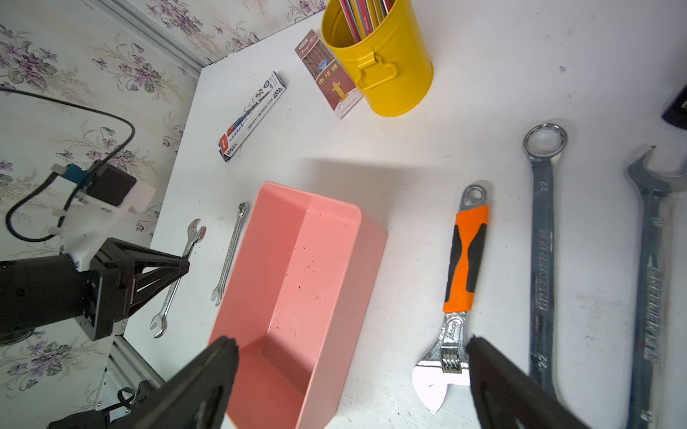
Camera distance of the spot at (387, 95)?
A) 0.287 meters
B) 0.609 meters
A
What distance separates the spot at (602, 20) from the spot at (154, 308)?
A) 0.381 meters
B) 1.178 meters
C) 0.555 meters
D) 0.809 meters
D
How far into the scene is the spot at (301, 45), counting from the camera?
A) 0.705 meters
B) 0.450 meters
B
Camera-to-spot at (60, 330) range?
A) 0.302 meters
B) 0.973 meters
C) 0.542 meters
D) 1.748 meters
C
